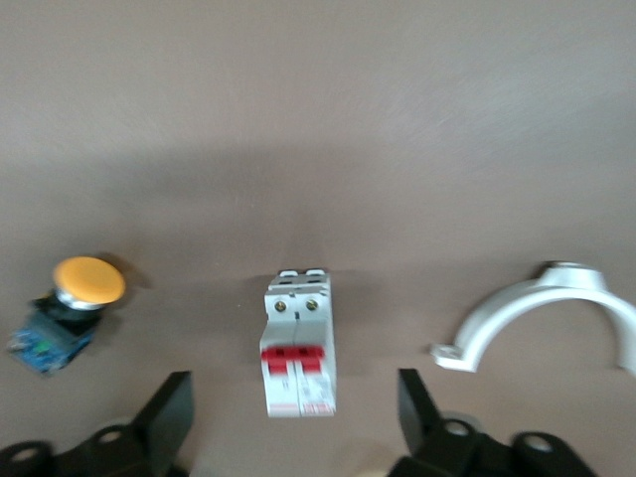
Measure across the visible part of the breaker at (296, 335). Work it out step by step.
Real span ≈ 8.9 cm
Endpoints: (293, 271), (300, 415)
Span in the image = √((300 - 293)² + (415 - 271)²) = 144 px
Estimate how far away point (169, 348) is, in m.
0.281
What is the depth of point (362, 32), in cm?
22.2
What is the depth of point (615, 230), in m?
0.242
